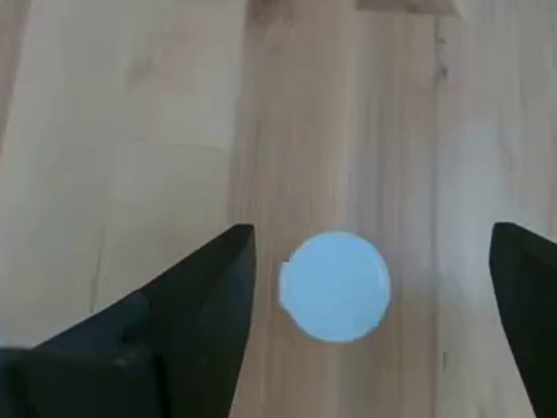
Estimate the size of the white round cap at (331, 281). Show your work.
Actual span ≈ 2.6 cm
Edges: (298, 248), (376, 326)
Apparent span = √((376 - 298)² + (326 - 248)²) = 110 px
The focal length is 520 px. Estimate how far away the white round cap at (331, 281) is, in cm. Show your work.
Distance = focal length × actual span / apparent span = 520 × 2.6 / 110 = 12.3 cm
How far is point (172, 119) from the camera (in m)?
0.200
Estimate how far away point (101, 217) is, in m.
0.191
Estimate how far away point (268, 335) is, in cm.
18.3
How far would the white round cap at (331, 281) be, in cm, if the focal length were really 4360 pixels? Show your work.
Distance = focal length × actual span / apparent span = 4360 × 2.6 / 110 = 103.1 cm
